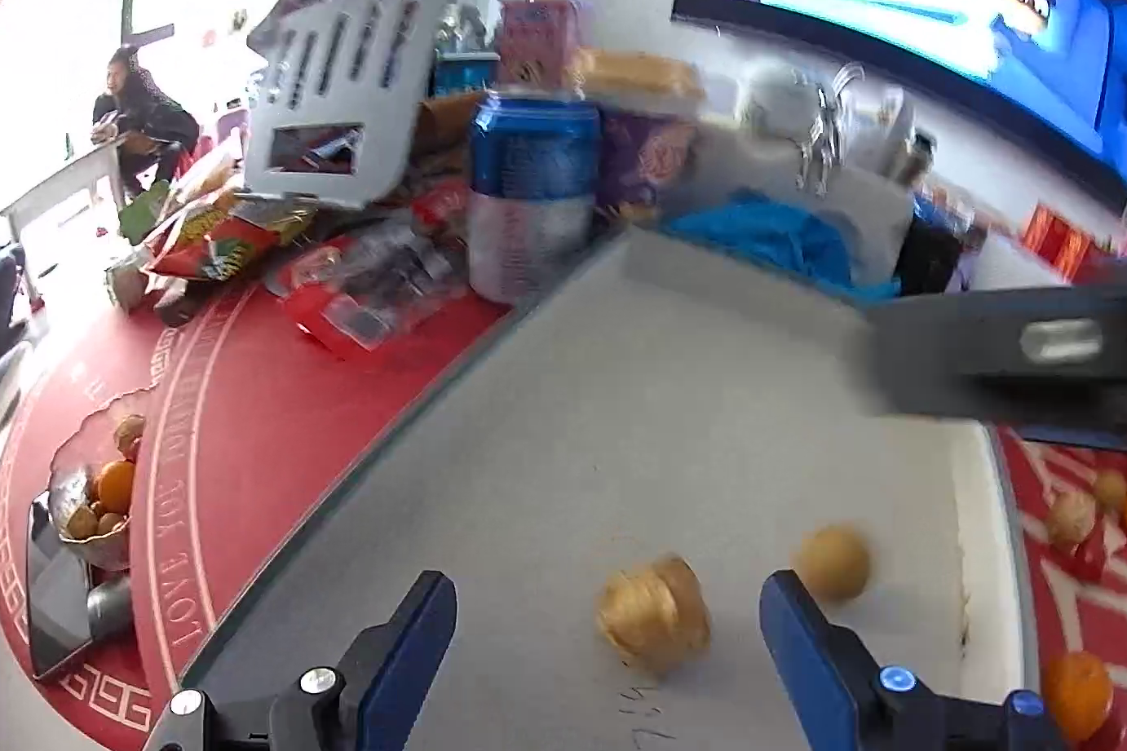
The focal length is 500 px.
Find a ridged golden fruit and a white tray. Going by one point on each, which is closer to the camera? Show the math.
Ridged golden fruit: at (654, 612), depth ≈ 11.4 cm
White tray: at (619, 398), depth ≈ 20.6 cm
Compare the depths: 11.4 < 20.6
Closer to the camera: ridged golden fruit
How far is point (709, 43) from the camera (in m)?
1.381
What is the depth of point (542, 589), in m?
0.142
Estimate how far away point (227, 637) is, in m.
0.089
